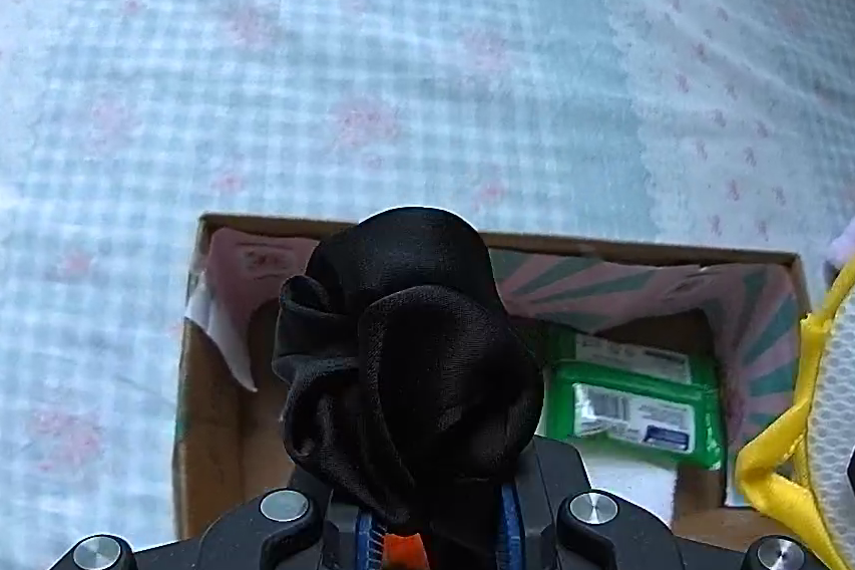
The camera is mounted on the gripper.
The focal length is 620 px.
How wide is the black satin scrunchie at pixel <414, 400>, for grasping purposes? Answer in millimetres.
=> Around 42 mm across.
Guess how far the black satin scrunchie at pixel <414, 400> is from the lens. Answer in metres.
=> The depth is 0.086 m.
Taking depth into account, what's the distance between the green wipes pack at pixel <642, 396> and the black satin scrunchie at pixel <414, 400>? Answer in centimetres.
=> Straight line: 28.6 cm.
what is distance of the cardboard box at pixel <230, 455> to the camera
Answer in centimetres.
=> 27.3 cm from the camera.
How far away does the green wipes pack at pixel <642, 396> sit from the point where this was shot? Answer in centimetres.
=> Roughly 33.6 cm from the viewpoint.
